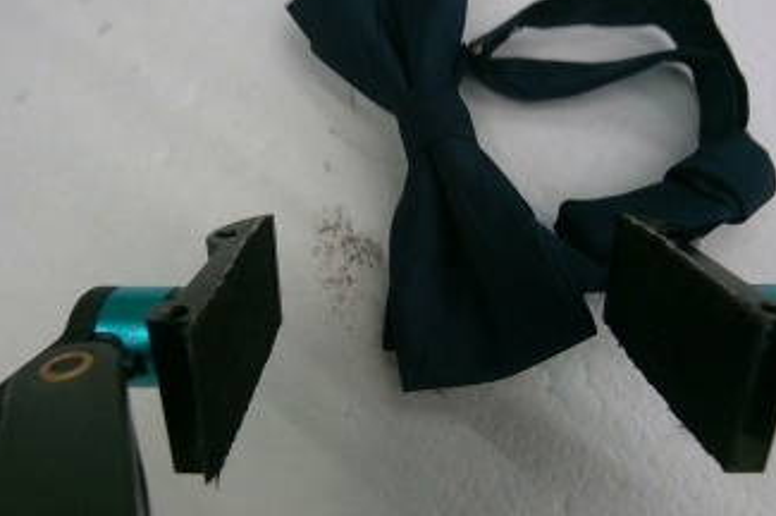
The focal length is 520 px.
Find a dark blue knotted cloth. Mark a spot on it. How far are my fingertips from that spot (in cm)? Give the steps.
Where the fingertips would meet: at (429, 269), depth ≈ 11.2 cm
Dark blue knotted cloth: at (493, 275), depth ≈ 11.0 cm
Forward = object depth − fingertip depth = 11.0 − 11.2 = -0.2 cm
Right of the fingertips ≈ 1.3 cm
Down from the fingertips ≈ 0.1 cm
Total distance = √(forward² + right² + down²) = √((-0.2)² + 1.3² + 0.1²) = 1.3 cm
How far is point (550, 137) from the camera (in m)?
0.140
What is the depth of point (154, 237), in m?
0.143
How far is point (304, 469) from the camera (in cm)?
12.4
